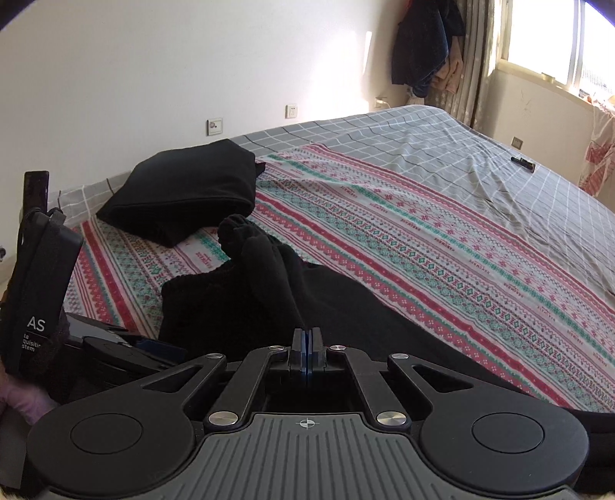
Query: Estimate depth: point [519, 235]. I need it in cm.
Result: Close to 47.4 centimeters.
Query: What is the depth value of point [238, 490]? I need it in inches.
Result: I'd say 1.5 inches.
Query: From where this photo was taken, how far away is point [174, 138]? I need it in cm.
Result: Around 117.0 centimeters.
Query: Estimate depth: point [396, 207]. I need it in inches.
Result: 20.2 inches or so.
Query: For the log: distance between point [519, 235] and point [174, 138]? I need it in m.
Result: It comes to 1.394 meters.
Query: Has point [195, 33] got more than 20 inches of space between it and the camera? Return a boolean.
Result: True
